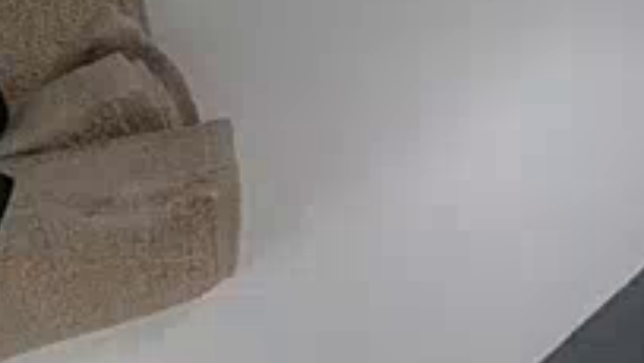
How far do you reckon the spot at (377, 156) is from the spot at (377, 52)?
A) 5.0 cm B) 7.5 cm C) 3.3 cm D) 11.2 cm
A
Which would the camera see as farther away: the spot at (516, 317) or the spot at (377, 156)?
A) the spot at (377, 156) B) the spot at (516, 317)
B
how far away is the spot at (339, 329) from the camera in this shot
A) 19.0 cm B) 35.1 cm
B
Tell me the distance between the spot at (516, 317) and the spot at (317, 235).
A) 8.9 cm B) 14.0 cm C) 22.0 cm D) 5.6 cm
B
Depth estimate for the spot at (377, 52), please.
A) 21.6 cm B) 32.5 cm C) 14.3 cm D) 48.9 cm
B
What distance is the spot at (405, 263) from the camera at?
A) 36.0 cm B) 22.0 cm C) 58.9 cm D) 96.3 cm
A
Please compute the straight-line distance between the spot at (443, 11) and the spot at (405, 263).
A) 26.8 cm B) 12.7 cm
B
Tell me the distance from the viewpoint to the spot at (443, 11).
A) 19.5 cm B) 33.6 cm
B
